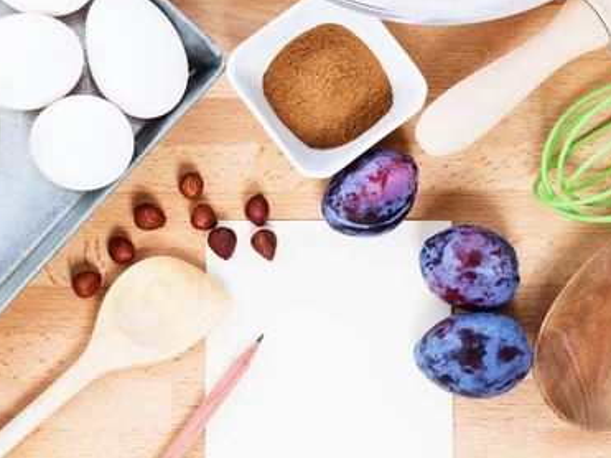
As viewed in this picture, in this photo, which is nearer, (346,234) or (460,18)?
(460,18)

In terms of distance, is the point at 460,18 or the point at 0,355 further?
the point at 0,355

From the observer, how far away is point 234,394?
2.22 ft

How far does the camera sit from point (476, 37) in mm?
671

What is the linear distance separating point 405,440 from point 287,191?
0.63 ft

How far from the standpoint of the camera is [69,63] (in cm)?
59

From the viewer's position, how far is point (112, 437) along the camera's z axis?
67 centimetres

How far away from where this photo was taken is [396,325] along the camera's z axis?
2.25ft

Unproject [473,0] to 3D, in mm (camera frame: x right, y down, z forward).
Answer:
(93, -126, 554)

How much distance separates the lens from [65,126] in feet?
1.91

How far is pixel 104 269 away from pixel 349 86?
0.67 feet

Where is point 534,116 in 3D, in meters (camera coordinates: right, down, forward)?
(0.15, -0.08, 0.67)

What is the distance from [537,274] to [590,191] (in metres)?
0.07

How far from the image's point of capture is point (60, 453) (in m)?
0.67

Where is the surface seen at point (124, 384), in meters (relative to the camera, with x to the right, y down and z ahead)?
(-0.12, 0.11, 0.67)

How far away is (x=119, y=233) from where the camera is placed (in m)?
0.67

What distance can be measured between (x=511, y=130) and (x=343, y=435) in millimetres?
238

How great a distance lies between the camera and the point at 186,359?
0.67 meters

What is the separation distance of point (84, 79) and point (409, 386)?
0.30 meters

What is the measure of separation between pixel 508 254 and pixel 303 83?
17 centimetres

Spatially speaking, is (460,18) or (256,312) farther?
(256,312)
